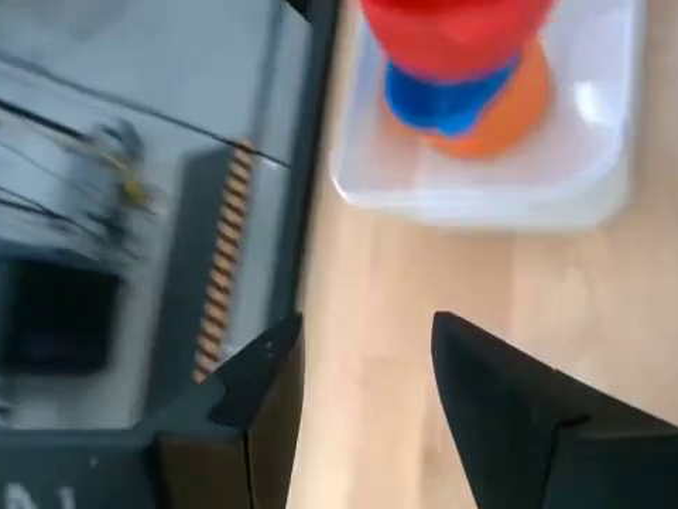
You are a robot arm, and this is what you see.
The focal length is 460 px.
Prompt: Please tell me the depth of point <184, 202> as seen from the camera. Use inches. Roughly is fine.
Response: It's roughly 80 inches from the lens.

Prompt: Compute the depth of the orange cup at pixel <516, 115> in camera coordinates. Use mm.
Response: Maybe 246 millimetres.

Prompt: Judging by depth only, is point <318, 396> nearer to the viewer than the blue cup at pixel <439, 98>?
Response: No

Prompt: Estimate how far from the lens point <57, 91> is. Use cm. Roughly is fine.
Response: It's 324 centimetres away.

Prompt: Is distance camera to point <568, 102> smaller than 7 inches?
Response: No

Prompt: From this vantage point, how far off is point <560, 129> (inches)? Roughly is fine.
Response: 10 inches or so.

